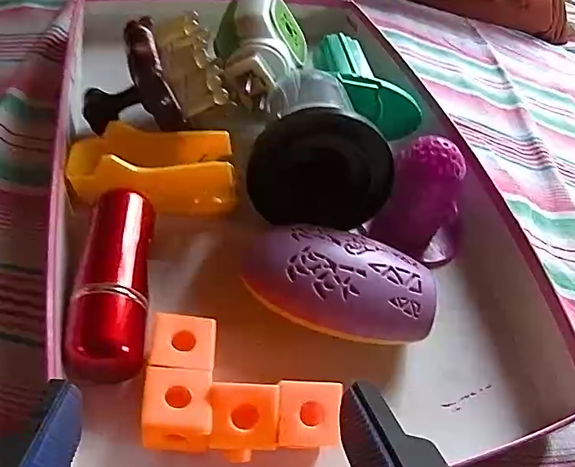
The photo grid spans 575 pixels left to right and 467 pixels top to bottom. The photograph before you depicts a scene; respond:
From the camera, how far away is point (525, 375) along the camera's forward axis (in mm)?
193

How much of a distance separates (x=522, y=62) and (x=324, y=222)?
1.190 ft

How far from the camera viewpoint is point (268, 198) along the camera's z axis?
0.196 meters

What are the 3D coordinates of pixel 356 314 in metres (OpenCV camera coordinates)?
(0.024, 0.027, 0.166)

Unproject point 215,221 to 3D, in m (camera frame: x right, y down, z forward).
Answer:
(-0.030, -0.005, 0.208)

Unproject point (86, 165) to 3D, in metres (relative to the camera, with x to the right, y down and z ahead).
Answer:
(-0.079, -0.028, 0.187)

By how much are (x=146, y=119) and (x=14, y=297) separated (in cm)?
11.4

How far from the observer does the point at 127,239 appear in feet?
0.547

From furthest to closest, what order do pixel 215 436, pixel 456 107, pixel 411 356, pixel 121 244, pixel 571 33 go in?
pixel 571 33, pixel 456 107, pixel 411 356, pixel 121 244, pixel 215 436

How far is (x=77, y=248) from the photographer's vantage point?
0.179m

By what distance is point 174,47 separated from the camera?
19.9 cm

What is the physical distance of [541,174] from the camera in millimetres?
310

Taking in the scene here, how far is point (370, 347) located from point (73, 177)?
13.2 cm

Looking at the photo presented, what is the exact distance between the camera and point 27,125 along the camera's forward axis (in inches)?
8.93

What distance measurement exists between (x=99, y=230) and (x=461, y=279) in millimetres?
156

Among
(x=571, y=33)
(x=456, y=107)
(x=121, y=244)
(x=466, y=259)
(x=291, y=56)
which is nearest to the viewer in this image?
(x=121, y=244)

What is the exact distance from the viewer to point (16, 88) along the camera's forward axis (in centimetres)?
24.0

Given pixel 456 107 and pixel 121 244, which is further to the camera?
pixel 456 107

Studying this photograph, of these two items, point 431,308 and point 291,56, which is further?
point 291,56

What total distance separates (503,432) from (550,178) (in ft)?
0.647

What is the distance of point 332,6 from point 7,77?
0.720ft

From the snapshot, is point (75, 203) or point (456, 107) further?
point (456, 107)

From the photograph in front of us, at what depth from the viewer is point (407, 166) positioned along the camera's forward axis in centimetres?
20.6
